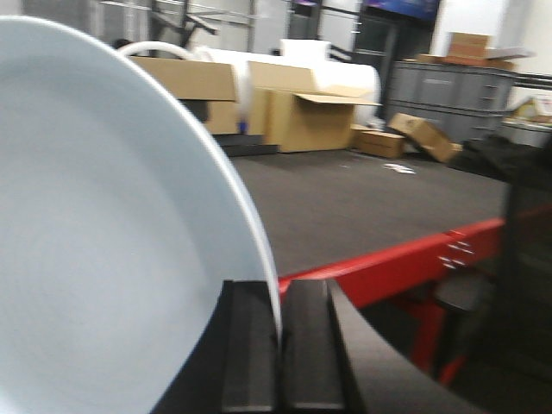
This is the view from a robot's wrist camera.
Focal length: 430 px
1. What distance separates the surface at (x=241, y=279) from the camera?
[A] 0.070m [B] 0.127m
B
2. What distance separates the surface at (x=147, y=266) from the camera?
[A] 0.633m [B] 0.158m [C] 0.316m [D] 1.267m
B
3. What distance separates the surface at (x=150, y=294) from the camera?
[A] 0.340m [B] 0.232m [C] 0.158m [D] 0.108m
C
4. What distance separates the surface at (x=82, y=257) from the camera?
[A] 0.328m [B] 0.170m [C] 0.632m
B
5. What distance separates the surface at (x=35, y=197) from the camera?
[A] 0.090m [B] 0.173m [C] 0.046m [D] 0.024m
B
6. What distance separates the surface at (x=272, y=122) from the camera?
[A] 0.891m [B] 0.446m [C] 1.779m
C
